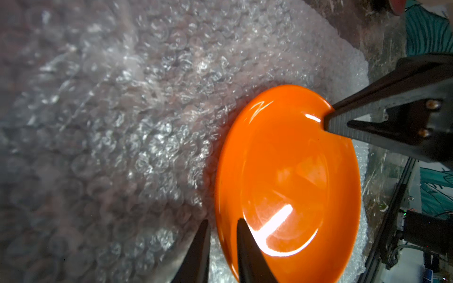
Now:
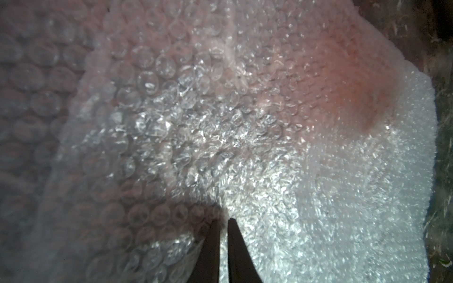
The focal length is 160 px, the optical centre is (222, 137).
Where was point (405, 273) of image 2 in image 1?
hidden
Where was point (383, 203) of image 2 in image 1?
hidden
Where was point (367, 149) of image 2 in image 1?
hidden
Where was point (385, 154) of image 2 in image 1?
hidden
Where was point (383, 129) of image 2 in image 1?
hidden
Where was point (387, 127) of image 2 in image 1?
hidden
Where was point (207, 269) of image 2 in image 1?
on the gripper
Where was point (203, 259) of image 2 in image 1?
on the gripper
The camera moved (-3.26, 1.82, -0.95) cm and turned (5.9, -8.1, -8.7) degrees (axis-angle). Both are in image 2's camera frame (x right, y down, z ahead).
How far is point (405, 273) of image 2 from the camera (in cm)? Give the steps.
Same point in image 1: hidden, so can't triangulate
Estimated depth ≈ 20.4 cm
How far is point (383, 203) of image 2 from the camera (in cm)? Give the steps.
Same point in image 1: hidden, so can't triangulate
Estimated depth ≈ 18.1 cm
